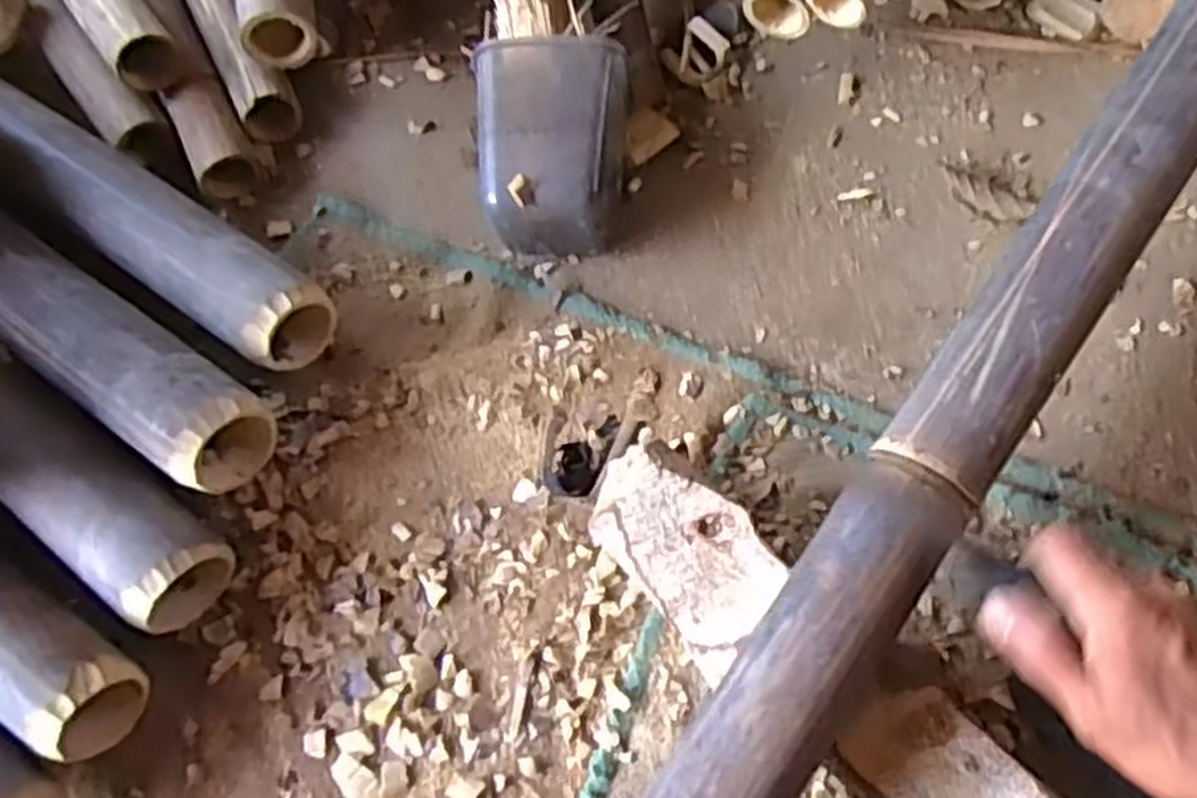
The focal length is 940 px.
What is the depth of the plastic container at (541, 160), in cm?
69.9
